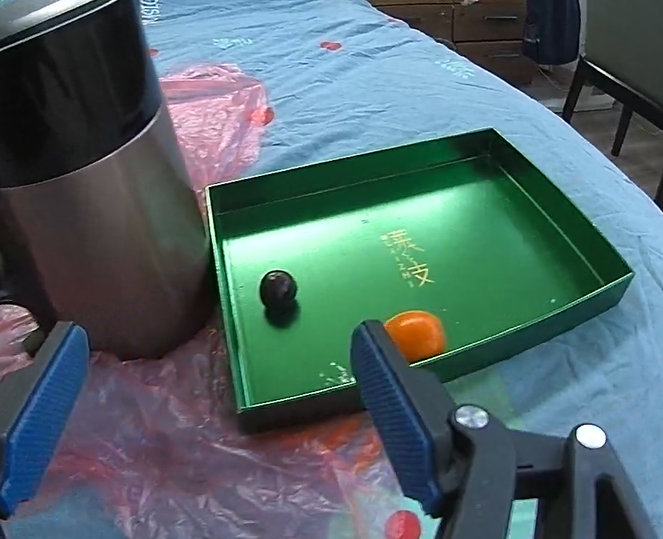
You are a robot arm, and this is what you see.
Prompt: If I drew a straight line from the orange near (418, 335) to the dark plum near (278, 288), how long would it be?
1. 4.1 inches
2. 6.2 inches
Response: 1

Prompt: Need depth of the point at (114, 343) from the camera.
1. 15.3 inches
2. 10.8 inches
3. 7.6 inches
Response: 2

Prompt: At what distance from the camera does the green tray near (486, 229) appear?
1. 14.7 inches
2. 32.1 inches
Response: 1

